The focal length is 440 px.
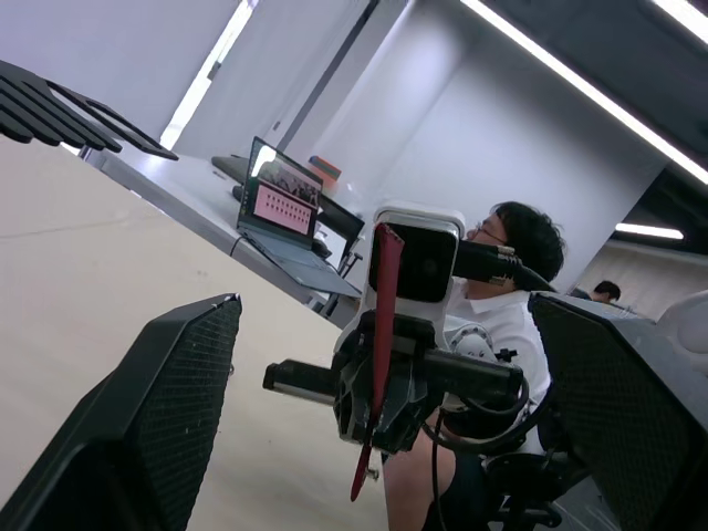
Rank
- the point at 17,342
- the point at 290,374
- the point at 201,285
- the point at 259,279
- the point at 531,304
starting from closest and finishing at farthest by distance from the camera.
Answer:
the point at 531,304 < the point at 290,374 < the point at 17,342 < the point at 201,285 < the point at 259,279

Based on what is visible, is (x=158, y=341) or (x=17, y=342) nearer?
(x=158, y=341)

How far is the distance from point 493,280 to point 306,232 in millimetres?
1172

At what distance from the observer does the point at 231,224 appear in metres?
1.117

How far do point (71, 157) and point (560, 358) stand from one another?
0.775m

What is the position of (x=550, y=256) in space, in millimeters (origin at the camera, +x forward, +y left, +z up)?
(1109, -508, 24)

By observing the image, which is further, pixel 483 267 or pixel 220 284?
pixel 220 284

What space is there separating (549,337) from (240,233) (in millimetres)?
1032

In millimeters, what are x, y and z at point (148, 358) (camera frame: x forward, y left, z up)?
(66, 31, -14)

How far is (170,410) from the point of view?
0.219ft

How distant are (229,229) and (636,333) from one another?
105.1 cm

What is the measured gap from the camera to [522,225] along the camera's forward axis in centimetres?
112.7

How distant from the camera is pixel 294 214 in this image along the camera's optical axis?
130.5cm

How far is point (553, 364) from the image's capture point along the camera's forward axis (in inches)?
3.64

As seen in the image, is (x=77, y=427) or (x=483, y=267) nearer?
(x=77, y=427)

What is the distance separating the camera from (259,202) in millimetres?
1145

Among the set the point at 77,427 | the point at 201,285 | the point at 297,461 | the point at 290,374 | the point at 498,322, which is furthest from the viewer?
the point at 498,322

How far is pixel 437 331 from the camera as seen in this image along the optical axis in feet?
0.779

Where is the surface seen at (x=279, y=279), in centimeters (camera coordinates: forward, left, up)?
(103.4, 17.5, -3.3)

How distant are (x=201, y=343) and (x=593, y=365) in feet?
0.232

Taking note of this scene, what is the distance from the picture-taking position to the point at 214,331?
87mm

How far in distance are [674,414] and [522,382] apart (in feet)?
0.494

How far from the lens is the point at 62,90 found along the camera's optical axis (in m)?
0.130
